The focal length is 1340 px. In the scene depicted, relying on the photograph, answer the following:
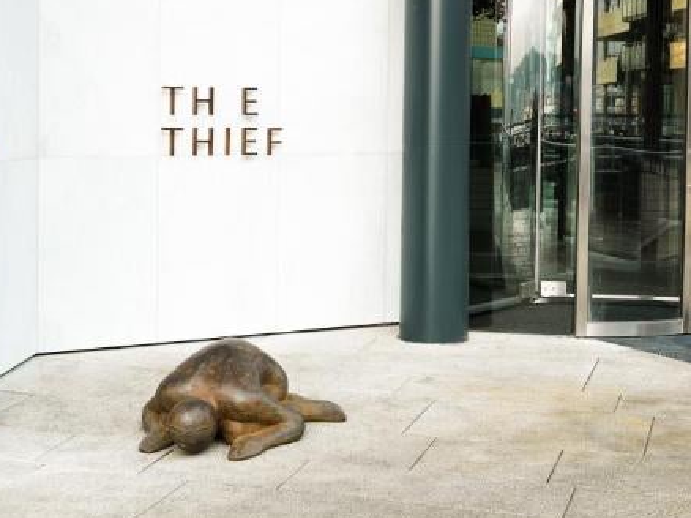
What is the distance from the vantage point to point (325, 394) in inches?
301

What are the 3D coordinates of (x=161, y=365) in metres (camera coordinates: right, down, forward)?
(-1.14, 0.66, 8.33)

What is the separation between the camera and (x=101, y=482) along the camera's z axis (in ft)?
19.2

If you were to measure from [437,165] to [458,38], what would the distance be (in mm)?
889

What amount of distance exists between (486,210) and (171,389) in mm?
3782

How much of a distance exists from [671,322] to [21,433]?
16.7ft

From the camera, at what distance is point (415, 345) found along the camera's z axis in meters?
9.22

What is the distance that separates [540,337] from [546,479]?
11.5 ft

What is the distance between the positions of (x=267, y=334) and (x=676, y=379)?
2805mm

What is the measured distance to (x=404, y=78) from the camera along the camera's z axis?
31.2ft

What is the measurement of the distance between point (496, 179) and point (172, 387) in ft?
12.6

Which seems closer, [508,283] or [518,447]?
[518,447]

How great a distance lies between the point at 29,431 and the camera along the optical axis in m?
6.70

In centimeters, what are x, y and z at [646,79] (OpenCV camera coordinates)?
(214, -128, 956)

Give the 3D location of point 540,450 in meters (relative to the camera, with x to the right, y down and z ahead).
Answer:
(0.93, 0.91, 6.54)

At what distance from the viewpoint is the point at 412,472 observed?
6103mm

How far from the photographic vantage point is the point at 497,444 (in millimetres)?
6644

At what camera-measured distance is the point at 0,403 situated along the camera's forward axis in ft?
23.8

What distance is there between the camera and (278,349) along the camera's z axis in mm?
8926
